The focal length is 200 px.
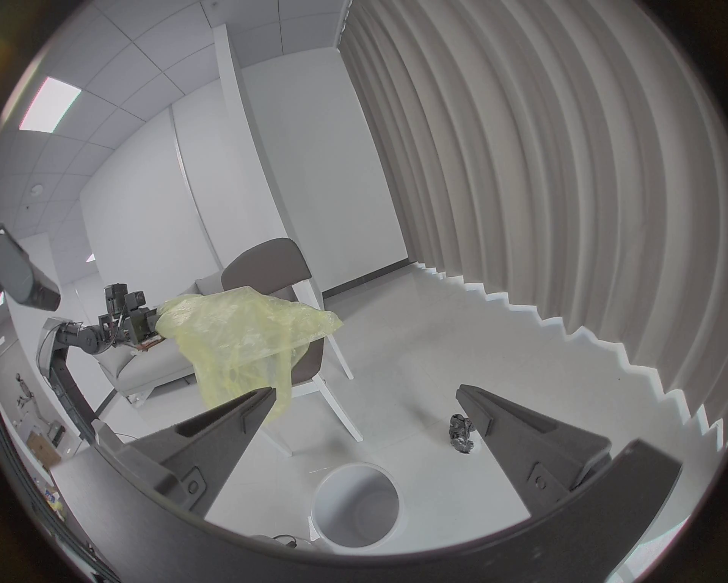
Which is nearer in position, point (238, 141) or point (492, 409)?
point (492, 409)

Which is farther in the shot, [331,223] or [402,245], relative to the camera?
[402,245]

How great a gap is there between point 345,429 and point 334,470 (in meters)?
0.361

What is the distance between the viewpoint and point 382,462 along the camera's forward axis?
582 millimetres

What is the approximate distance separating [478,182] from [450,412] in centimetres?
119.7

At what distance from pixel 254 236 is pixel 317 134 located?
129.9 centimetres

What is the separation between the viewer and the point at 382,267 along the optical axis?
2.341 metres

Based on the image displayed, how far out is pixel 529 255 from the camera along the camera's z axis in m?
0.854

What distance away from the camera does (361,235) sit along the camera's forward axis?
217.6 cm

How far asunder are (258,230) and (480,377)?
7.434 ft

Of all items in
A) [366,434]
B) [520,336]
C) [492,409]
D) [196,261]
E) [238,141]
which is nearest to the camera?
[492,409]

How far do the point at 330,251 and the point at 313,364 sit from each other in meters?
1.745

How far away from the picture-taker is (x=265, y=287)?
78.0 cm

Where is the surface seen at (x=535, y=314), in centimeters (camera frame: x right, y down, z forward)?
(102.8, 12.5, 92.1)

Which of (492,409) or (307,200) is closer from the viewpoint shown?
(492,409)

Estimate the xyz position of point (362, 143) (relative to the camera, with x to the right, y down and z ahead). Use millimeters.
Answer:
(4, -1651, 1856)

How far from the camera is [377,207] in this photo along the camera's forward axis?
2.114 meters

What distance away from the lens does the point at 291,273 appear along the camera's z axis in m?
0.778

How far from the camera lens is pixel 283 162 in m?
1.769

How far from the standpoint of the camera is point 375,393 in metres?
0.900

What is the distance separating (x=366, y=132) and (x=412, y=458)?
269.8cm

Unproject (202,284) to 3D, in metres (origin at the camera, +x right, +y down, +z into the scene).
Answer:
(-1.605, -0.091, 1.641)

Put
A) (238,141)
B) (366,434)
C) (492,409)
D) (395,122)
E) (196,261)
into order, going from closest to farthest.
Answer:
(492,409)
(366,434)
(238,141)
(395,122)
(196,261)
